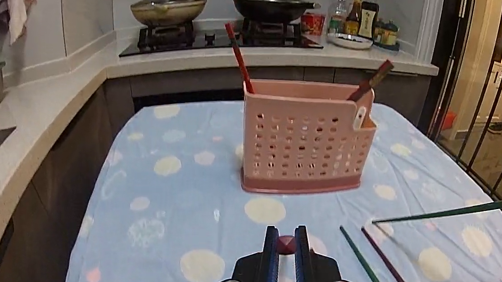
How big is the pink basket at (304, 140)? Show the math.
True span: about 15.9 cm
Opposite edges: (307, 192), (311, 82)
Span in the image = sqrt((311 - 307)^2 + (192 - 82)^2) = 110 px
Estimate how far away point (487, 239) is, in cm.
34.2
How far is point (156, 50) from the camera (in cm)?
82.5
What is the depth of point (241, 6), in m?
0.984
